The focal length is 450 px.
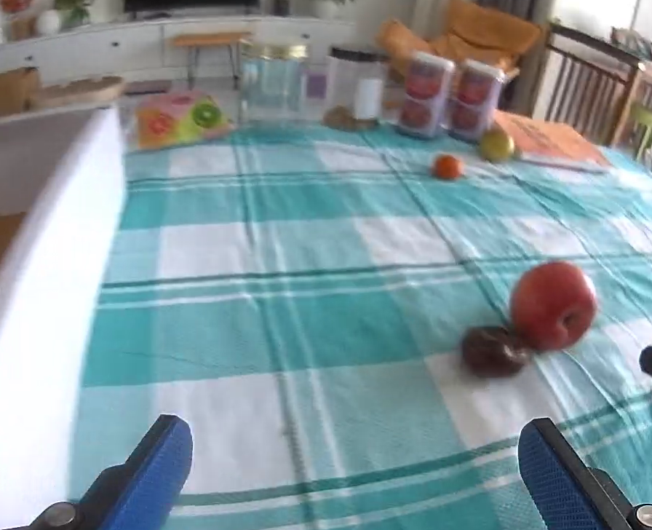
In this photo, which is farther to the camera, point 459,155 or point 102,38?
point 102,38

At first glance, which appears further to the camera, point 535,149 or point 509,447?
point 535,149

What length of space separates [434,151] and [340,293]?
1.126 ft

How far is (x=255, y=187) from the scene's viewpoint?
46.1 cm

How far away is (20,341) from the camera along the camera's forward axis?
16.7 cm

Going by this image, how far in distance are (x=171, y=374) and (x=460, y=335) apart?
0.666 ft

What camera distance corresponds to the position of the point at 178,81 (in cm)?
251.1

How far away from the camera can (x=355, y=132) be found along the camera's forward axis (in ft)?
2.019

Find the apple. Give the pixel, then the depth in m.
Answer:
(553, 304), 0.281 m

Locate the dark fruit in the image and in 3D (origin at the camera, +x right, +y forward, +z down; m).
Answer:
(493, 351), at (0.107, 0.269, 0.055)

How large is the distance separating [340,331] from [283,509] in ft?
0.440

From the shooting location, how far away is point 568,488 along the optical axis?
0.076 m

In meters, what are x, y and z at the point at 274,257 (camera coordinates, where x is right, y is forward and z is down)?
(-0.042, 0.368, -0.006)

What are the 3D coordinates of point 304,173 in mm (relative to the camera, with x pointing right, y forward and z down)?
(-24, 497, -102)

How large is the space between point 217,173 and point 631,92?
2.057 m

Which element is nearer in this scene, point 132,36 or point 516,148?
point 516,148

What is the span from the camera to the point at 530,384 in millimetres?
280

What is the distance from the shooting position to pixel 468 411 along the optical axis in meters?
0.261

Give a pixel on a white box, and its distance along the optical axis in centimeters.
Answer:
[17,282], 17.0 centimeters

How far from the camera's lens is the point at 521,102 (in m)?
2.416
